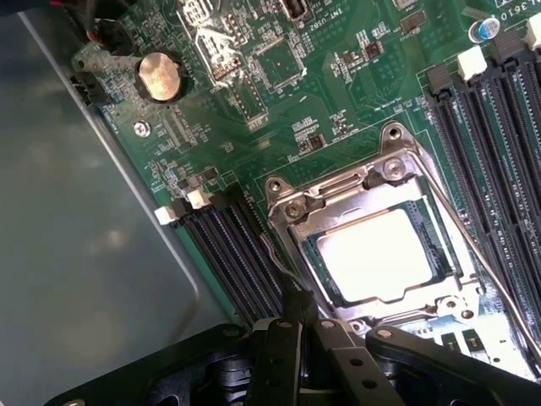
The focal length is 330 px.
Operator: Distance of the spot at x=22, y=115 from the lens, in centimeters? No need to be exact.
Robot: 13 cm
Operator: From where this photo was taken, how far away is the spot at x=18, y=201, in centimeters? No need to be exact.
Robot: 12 cm
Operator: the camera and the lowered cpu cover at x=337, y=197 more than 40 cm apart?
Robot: no
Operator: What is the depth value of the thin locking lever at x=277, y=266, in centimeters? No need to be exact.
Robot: 17 cm
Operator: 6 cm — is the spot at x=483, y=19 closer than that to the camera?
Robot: no
